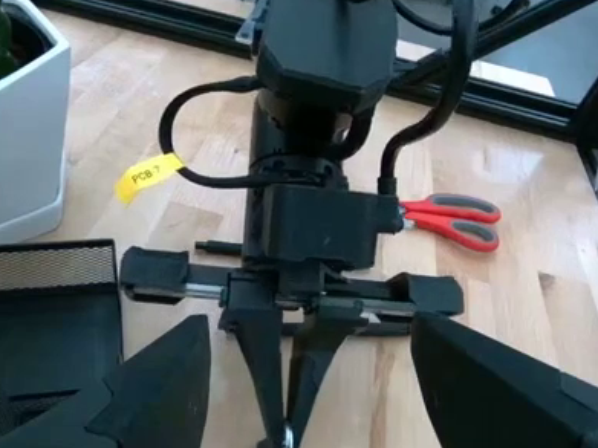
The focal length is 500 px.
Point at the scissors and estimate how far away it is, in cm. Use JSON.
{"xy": [458, 216], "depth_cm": 45.7}
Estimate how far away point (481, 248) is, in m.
0.435
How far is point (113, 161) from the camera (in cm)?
45.2
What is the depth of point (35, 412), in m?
0.252
